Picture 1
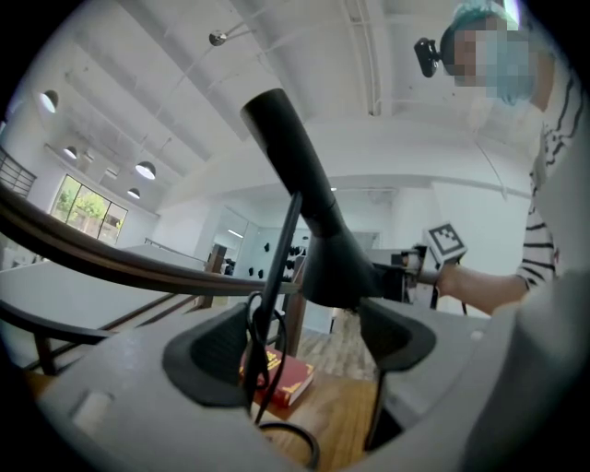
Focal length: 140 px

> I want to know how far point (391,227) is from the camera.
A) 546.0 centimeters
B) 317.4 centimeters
B
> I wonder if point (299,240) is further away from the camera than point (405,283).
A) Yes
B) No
A
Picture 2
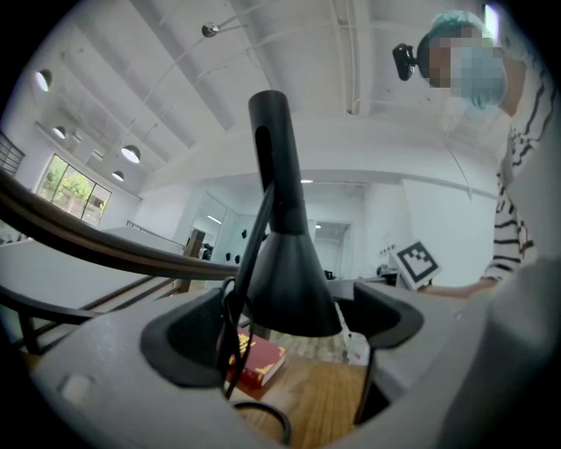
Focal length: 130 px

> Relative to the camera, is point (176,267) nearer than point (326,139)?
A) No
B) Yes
B
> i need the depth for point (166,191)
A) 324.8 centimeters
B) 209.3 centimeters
A
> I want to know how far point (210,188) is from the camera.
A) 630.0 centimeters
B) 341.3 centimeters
B
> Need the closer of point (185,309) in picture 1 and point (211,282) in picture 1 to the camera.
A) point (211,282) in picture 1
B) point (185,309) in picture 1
A
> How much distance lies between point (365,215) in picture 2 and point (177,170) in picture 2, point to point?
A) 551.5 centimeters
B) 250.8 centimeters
A
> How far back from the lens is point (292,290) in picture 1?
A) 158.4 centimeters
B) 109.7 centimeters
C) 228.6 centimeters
B
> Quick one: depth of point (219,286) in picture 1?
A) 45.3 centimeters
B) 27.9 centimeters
A
